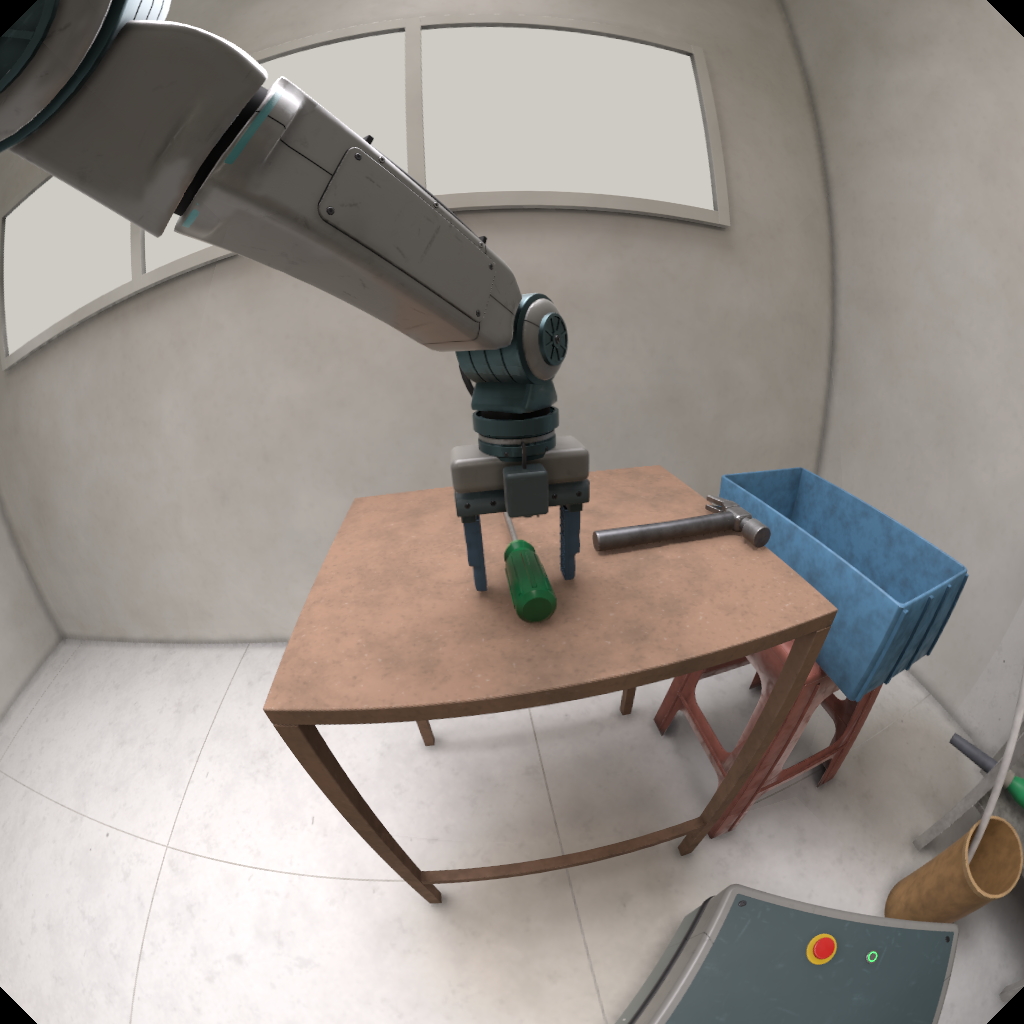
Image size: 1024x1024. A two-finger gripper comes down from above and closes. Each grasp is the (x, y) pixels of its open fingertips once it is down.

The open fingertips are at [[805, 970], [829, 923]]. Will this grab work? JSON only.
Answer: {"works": true}

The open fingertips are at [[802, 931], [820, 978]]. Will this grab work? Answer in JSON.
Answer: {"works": false, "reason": "slips"}

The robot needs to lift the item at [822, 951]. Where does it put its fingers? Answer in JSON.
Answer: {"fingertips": [[806, 943], [839, 953]]}

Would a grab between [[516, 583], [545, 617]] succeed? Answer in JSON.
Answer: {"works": false, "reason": "finger_hits_object"}

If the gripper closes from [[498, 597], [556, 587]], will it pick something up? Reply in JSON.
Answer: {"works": true}

